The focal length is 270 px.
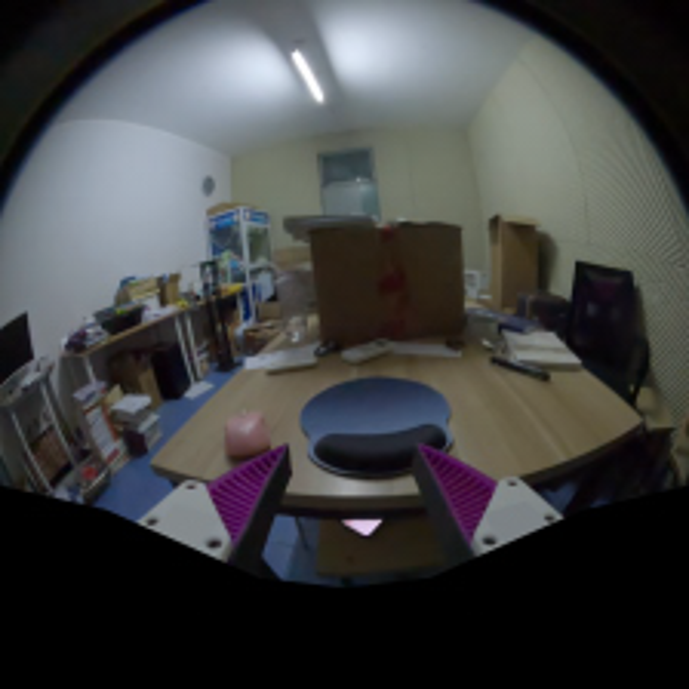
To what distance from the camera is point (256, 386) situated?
54.1 cm

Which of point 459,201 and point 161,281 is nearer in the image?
point 161,281

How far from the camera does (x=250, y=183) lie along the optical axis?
370.7cm

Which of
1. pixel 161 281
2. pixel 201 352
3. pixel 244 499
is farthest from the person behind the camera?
pixel 201 352

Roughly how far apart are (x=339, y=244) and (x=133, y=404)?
1591 mm

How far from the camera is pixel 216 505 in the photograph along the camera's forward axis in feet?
0.262

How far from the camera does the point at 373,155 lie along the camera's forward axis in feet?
11.020

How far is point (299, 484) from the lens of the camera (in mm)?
271

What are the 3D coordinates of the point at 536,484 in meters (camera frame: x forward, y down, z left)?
(0.228, 0.172, -0.235)

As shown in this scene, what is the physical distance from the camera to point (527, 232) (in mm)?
1768

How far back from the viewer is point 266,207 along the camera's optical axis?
150.25 inches

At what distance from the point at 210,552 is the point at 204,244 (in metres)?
3.968

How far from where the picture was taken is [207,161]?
2.923 m

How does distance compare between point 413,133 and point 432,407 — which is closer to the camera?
point 432,407

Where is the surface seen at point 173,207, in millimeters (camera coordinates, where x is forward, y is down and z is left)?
(2449, -1655, 2082)

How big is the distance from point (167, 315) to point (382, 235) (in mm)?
2039

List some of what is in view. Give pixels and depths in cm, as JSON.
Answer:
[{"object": "dark mousepad", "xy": [376, 419], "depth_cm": 38.0}, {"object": "cardboard box", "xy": [386, 284], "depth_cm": 68.9}, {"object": "wooden desk", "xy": [462, 395], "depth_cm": 42.3}]

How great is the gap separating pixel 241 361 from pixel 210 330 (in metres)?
0.492
